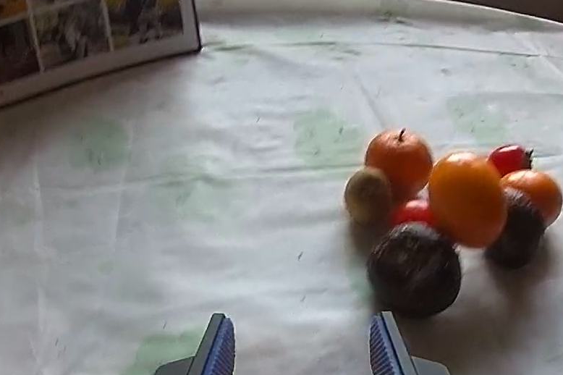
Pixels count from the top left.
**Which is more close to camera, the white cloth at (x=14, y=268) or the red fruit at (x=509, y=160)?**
The white cloth

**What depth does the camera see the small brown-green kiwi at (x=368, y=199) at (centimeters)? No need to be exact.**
22 cm

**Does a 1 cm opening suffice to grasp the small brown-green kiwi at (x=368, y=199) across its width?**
No

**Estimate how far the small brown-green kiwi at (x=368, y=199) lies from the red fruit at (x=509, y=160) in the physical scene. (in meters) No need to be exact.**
0.10 m

